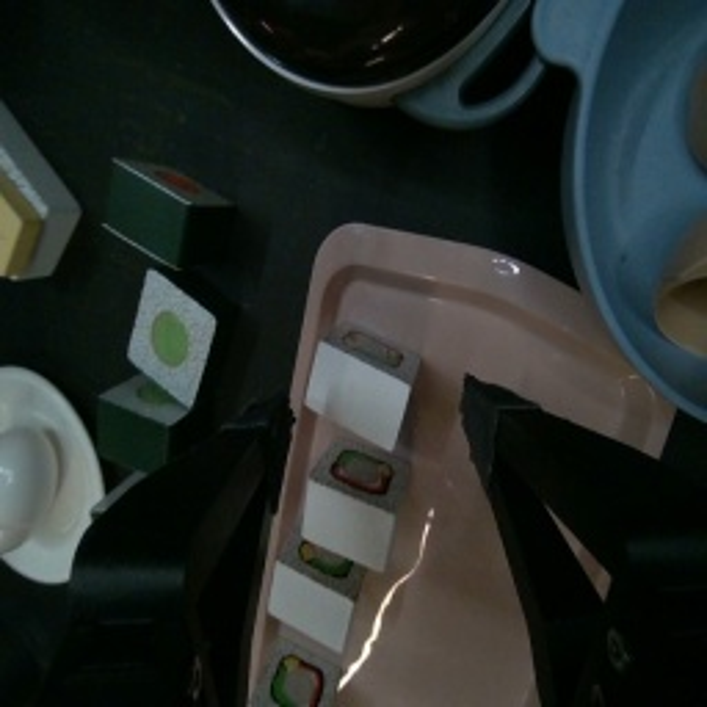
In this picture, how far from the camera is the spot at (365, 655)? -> about 23 centimeters
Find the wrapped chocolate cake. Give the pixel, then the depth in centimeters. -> not in view
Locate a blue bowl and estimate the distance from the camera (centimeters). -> (650, 194), 16 centimeters
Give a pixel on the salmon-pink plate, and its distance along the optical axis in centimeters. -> (526, 346), 19 centimeters
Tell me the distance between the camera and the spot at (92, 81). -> about 22 centimeters
